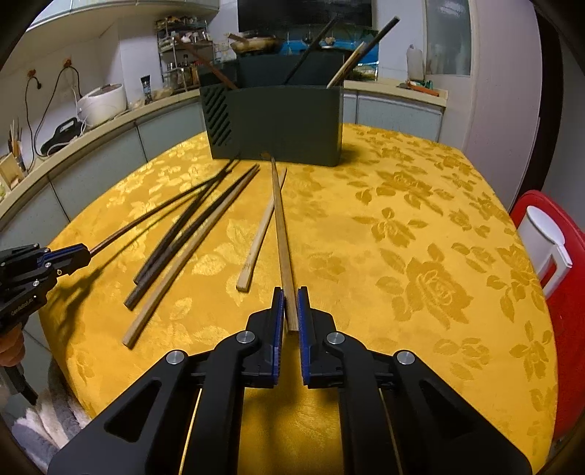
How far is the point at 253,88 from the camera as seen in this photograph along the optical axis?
250mm

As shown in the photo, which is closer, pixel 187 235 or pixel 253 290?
pixel 253 290

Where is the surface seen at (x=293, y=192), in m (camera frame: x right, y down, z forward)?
(0.003, -0.053, 0.251)

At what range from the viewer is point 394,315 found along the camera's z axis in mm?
134

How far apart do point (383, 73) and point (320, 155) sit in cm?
131.9

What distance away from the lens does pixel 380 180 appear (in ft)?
0.89

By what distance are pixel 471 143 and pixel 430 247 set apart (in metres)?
0.67

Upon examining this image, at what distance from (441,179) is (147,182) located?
47.1 centimetres

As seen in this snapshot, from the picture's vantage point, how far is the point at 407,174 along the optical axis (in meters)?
0.29

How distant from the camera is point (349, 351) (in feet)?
0.23

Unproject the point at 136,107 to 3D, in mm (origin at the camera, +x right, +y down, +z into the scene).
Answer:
(-840, -722, 856)

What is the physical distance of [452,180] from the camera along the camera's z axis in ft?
0.92

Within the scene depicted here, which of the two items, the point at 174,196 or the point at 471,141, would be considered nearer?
the point at 174,196

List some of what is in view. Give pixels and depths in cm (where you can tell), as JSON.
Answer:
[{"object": "light wooden chopstick", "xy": [281, 234], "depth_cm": 19.2}, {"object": "red chair", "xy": [568, 347]}, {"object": "holder", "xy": [285, 120], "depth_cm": 27.2}, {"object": "yellow flowered tablecloth", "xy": [420, 237], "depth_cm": 19.0}, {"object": "shorter pale chopstick", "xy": [257, 241], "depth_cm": 18.9}]

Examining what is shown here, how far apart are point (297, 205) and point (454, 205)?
202 mm

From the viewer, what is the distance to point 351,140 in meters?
0.40

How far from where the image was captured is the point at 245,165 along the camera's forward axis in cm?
31.8

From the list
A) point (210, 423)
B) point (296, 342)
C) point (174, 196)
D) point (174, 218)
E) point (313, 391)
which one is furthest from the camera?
point (174, 196)
